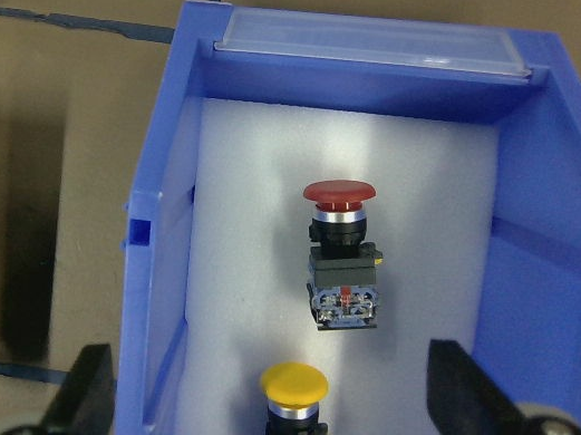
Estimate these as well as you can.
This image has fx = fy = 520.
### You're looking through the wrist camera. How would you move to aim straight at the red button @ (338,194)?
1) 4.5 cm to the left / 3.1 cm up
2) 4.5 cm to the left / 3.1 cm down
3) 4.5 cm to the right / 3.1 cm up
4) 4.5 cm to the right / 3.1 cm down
3

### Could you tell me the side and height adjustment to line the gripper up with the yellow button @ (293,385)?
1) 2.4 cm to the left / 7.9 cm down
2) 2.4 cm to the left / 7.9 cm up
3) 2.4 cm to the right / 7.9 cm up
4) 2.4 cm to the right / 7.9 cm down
4

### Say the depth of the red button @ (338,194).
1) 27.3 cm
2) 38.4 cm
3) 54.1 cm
1

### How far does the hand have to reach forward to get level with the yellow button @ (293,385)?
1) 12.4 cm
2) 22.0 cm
1

